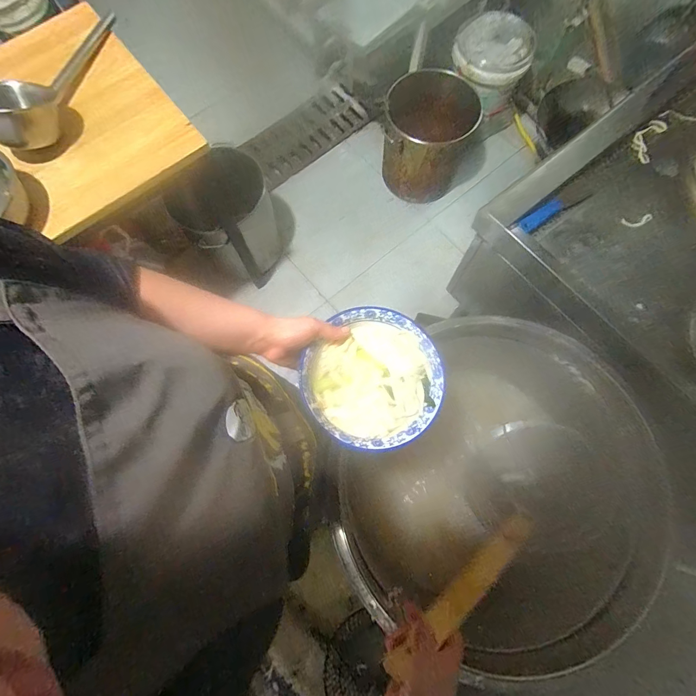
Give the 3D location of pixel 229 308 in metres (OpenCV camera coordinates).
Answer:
(-0.154, -0.052, 0.468)

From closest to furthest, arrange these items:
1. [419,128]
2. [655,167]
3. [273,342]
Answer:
1. [273,342]
2. [655,167]
3. [419,128]

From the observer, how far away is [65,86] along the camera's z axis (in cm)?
86.6

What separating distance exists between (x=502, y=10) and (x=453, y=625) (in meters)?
2.11

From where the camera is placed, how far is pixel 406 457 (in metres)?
0.83

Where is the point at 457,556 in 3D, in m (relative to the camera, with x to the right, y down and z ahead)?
(0.206, 0.393, 0.678)

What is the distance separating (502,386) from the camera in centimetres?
80.6

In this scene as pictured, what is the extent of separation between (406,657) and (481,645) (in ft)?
0.76

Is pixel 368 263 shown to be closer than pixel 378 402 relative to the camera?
No

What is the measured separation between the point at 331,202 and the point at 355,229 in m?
0.17

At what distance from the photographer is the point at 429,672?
0.41 metres

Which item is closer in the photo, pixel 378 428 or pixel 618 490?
pixel 378 428

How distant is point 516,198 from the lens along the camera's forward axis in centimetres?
74.9

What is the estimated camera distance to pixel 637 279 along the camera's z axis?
0.72m

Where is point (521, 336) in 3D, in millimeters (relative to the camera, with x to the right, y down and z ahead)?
(302, -19, 627)

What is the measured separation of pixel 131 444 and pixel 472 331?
571 mm

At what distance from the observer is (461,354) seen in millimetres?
864

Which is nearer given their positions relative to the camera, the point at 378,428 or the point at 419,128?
the point at 378,428

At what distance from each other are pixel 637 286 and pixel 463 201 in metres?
1.03

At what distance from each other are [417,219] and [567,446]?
1.19 m

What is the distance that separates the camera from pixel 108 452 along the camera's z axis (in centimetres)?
18.6

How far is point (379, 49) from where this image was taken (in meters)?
1.47

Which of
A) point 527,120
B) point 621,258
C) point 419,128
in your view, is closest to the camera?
point 621,258
